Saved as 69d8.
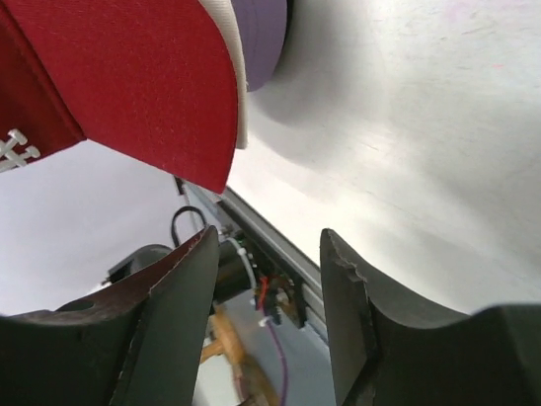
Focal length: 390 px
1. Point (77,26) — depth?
135 mm.
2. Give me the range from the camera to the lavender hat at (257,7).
187 mm.
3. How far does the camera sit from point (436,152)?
157 mm.
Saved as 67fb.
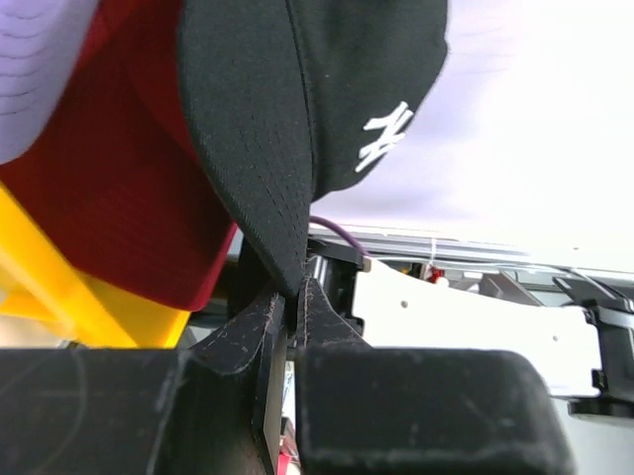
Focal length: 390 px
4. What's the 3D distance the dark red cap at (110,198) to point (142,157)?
25 mm.
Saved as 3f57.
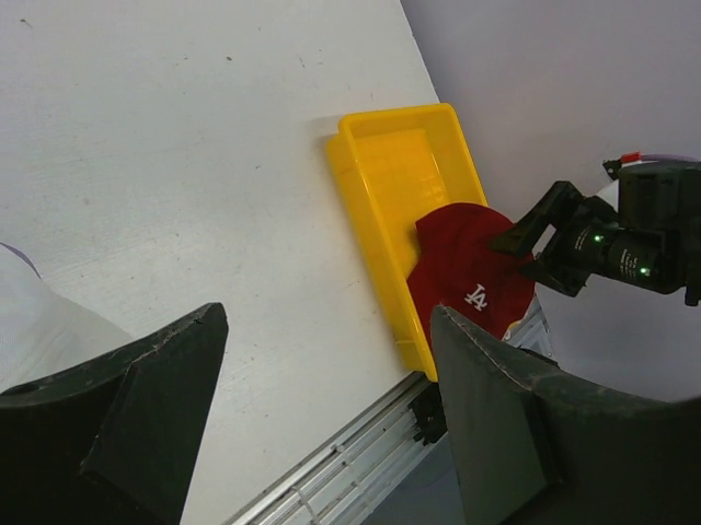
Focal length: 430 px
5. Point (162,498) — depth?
100 mm.
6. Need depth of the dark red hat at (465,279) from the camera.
594 mm.
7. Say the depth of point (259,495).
463 mm.
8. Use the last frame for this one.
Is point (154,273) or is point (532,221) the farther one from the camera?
Point (532,221).
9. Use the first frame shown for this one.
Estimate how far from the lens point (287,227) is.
336 mm.
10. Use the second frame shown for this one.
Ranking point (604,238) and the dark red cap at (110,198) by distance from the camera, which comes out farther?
Point (604,238).
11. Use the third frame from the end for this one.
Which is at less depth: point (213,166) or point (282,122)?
Point (213,166).
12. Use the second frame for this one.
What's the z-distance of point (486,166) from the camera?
524 mm.
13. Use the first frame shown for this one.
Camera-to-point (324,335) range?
354 mm.
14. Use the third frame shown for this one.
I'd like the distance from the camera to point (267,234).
525 mm.
